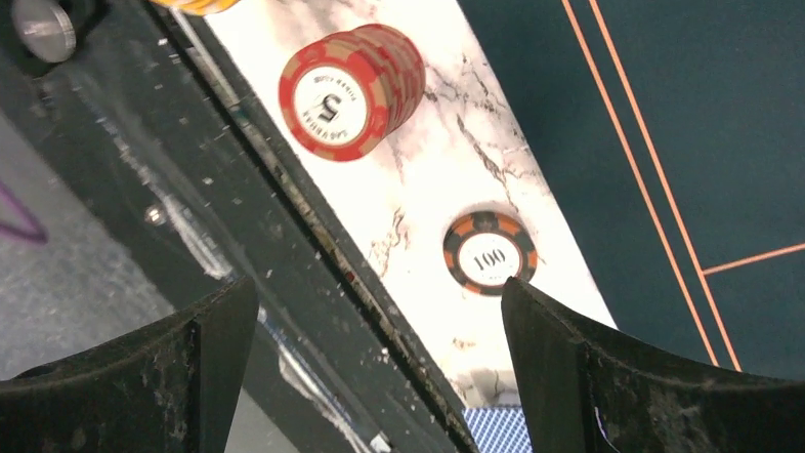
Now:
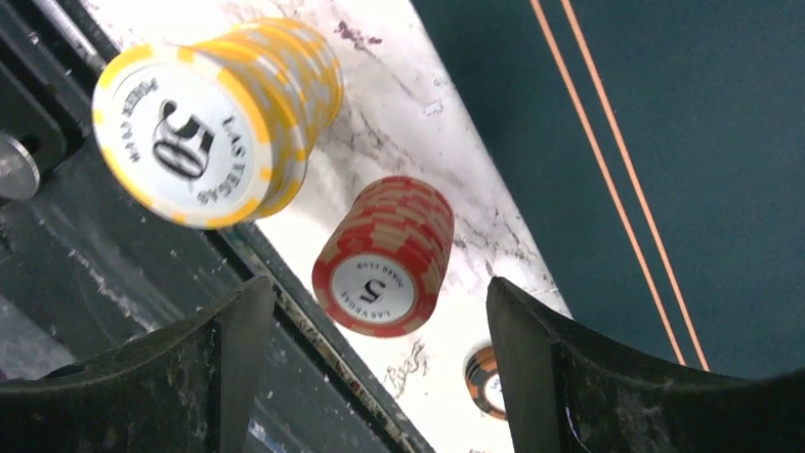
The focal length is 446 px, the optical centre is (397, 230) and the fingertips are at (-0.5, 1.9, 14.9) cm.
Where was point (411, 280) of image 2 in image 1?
[362, 92]
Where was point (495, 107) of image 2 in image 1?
out of view
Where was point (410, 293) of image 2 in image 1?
[362, 108]
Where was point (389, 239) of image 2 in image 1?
[340, 48]
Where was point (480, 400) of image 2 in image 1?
[455, 270]
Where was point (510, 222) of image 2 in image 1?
[478, 72]
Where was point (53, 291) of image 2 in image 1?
[89, 162]
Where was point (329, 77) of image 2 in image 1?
out of view
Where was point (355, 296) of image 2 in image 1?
[315, 115]
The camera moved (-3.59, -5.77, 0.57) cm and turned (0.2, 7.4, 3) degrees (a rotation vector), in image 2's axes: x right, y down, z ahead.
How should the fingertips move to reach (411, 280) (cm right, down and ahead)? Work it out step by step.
Match in image 1: (362, 92)
Lens distortion: small
Corrected for the turn = (362, 92) rotated by (-0.2, -7.4, -3) degrees = (296, 95)
Disparity in y = 95 - 280 = -185 px
Pixels from centre = 95 - 230 = -135 px
Depth = (focal length * move down - pixels from centre * move ahead) / disparity = (446 * (-5.77) - (-135) * 0.57) / (-185) = (-2573.42 - (-76.95)) / (-185) = -2496.47 / (-185) = 13.5 cm
Right of the camera = (x - centre x) * depth / focal length = (411 - 397) * 13.5 / 446 = 0.4 cm
Down from the camera = (y - centre y) * depth / focal length = (280 - 230) * 13.5 / 446 = 1.5 cm
Offset = (right, down, depth) - fingertips = (0.4, 1.5, 13.5) - (-0.5, 1.9, 14.9) = (0.9, -0.4, -1.4) cm
Would the fingertips close on that exact spot? maybe
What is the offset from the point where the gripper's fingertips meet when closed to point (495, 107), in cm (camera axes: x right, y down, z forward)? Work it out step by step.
Match in image 1: out of view, so can't triangulate
Depth: about 14.2 cm
Right of the camera = (x - centre x) * depth / focal length = (495 - 397) * 14.2 / 446 = 3.1 cm
Down from the camera = (y - centre y) * depth / focal length = (107 - 230) * 14.2 / 446 = -3.9 cm
Offset = (right, down, depth) - fingertips = (3.1, -3.9, 14.2) - (-0.5, 1.9, 14.9) = (3.6, -5.8, -0.7) cm
Would the fingertips close on that exact spot? no
